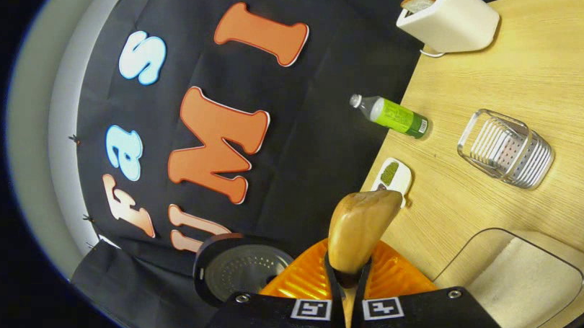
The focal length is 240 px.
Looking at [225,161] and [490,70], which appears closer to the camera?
[490,70]

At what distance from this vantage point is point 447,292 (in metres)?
0.062

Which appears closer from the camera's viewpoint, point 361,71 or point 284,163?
point 361,71

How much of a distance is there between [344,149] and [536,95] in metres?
0.607

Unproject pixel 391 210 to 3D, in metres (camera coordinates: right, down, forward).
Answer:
(0.046, 0.026, 0.101)

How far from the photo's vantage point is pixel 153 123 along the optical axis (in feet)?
2.373

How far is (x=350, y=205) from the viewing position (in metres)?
0.103

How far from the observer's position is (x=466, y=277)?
0.847 ft

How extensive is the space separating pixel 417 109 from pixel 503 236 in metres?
0.478

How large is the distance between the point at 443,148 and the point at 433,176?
0.077m

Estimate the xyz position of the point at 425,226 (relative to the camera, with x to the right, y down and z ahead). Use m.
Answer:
(0.275, 0.166, 0.423)

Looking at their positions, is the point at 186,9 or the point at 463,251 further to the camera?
the point at 186,9

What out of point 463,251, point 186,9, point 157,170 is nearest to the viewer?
point 463,251

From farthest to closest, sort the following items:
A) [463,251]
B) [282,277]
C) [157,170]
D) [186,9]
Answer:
[157,170]
[186,9]
[463,251]
[282,277]

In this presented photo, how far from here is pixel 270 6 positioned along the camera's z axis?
22.32 inches

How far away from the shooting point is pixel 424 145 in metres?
0.513

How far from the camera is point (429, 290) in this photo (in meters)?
0.074

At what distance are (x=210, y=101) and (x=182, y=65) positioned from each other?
18.0 cm

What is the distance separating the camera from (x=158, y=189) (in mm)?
826

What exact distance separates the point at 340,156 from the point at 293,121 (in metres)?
0.208

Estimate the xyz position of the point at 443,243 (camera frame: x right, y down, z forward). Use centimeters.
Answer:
(27.5, 18.8, 35.3)

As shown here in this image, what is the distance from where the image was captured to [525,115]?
20.9 cm

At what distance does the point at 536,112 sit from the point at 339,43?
595mm
